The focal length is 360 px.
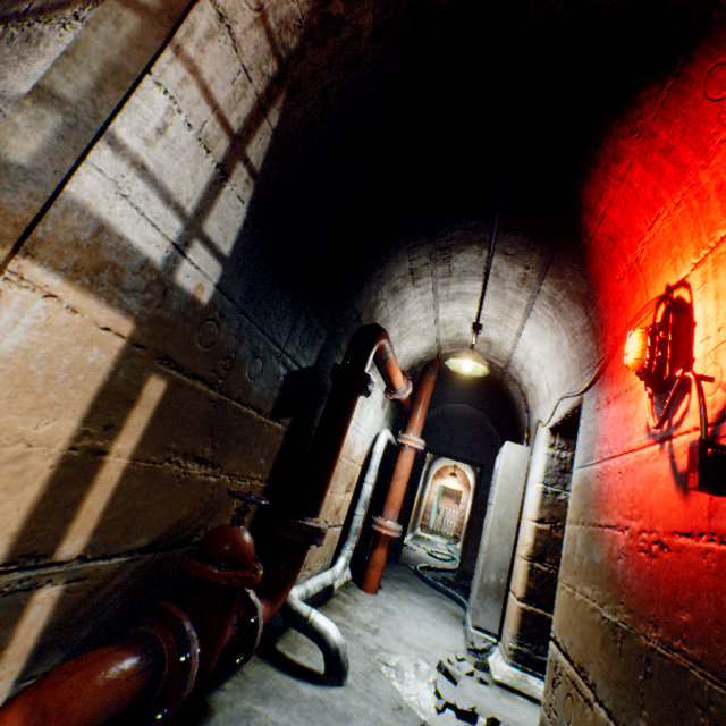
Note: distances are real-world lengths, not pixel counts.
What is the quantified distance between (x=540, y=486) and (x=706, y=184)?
8.91 feet

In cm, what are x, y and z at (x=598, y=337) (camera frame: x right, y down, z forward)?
(152, -17, 235)

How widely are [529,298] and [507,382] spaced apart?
6.47 ft

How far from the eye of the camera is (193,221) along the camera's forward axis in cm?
121

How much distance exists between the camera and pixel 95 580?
116 cm

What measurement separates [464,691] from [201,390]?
281 cm

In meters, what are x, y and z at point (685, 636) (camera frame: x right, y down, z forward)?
(0.92, 0.78, 1.03)

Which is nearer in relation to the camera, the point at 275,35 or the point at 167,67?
the point at 167,67

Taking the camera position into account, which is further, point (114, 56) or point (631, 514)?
point (631, 514)

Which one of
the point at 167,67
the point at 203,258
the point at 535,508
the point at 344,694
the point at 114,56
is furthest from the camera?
the point at 535,508

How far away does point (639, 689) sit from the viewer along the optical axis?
3.89 ft

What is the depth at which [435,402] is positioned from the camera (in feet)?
22.3

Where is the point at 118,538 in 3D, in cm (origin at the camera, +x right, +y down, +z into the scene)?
(-81, 58, 121)

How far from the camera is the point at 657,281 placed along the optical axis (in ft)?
5.52

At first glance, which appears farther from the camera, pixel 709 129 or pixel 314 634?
pixel 314 634

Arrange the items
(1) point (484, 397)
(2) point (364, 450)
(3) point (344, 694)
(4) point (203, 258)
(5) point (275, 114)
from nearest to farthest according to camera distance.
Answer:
1. (4) point (203, 258)
2. (5) point (275, 114)
3. (3) point (344, 694)
4. (2) point (364, 450)
5. (1) point (484, 397)

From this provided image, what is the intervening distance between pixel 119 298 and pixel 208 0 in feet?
3.05

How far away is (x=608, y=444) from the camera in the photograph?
75.0 inches

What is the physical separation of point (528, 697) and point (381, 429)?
2683 mm

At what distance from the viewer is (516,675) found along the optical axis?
2861 millimetres

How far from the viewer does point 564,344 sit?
296 centimetres

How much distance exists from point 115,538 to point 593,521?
2124 millimetres

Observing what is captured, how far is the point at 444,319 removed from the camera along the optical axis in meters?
3.99
